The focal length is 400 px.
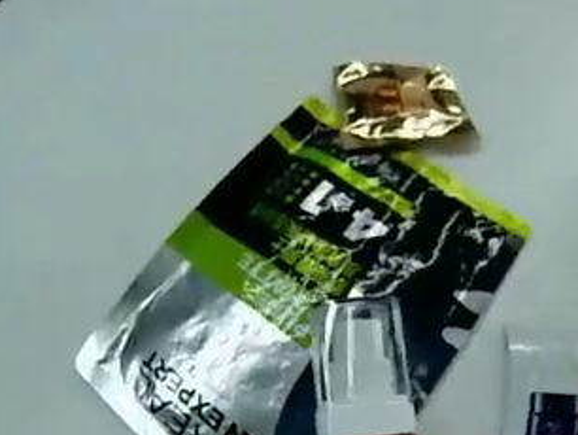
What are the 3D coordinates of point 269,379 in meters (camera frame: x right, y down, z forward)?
(-0.008, 0.054, 0.127)

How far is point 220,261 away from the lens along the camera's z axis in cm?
15.3

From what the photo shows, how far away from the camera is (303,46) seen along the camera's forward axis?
225 millimetres

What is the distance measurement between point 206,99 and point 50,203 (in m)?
0.101

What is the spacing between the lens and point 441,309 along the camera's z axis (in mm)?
132

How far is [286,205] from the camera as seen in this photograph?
16.2 cm

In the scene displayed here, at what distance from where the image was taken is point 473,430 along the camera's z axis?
10.8cm

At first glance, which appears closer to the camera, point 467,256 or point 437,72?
point 467,256

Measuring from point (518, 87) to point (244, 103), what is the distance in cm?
14.7

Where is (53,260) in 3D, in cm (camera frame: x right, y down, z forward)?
(-11.7, 1.3, 17.3)

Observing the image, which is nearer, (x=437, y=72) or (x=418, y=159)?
(x=418, y=159)

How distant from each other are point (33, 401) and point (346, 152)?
17.8cm

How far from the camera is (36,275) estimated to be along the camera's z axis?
0.171m

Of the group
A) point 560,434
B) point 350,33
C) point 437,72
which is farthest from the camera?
point 350,33

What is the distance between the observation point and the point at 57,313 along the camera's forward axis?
0.517ft

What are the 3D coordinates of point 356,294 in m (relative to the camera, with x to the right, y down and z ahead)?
(0.024, 0.027, 0.138)

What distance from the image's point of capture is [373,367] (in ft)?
0.352

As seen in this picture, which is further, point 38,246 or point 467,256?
point 38,246

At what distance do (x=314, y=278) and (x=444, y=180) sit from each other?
0.070 m

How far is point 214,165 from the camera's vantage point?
18.3 cm

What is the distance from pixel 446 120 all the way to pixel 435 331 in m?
0.104

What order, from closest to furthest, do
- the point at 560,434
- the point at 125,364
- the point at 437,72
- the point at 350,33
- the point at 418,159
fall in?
the point at 560,434, the point at 125,364, the point at 418,159, the point at 437,72, the point at 350,33

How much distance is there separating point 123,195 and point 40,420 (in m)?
0.109
